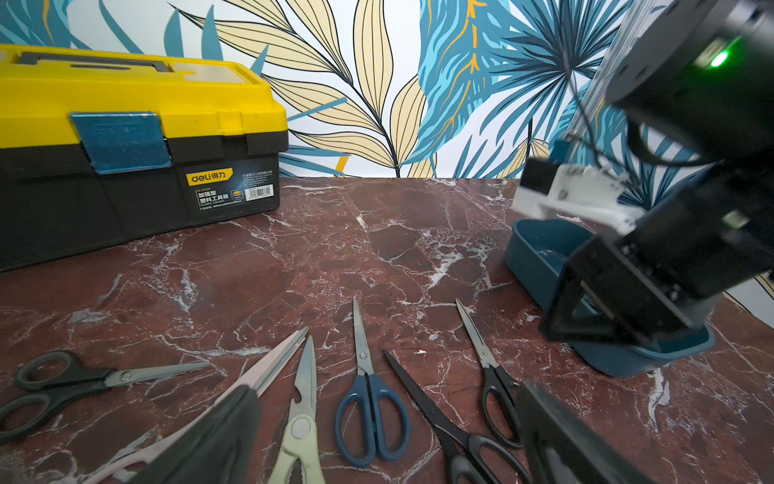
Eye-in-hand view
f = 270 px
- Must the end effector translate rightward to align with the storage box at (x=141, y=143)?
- No.
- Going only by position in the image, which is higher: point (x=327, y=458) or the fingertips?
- The fingertips.
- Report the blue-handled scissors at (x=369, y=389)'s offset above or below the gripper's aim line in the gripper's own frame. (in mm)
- 150 mm down.
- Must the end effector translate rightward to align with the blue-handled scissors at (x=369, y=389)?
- No.
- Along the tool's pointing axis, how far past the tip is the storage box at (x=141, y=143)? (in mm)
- 242 mm.
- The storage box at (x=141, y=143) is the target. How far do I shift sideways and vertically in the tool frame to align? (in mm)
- 264 mm left, 44 mm up.
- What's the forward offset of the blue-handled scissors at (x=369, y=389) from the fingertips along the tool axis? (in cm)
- 11.1 cm.
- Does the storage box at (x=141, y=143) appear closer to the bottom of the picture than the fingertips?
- No.
